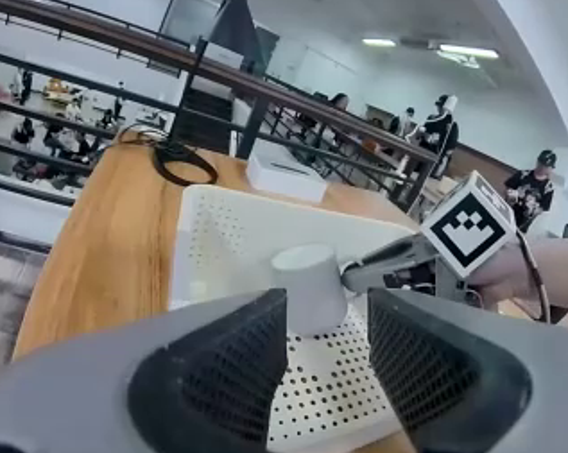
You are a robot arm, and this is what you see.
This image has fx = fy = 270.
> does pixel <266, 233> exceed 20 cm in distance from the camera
Yes
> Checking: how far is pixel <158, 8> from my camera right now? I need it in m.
4.139 m
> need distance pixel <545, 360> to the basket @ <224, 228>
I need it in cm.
30.8 cm
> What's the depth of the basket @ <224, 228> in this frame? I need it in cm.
32.5 cm
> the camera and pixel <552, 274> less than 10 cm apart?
No
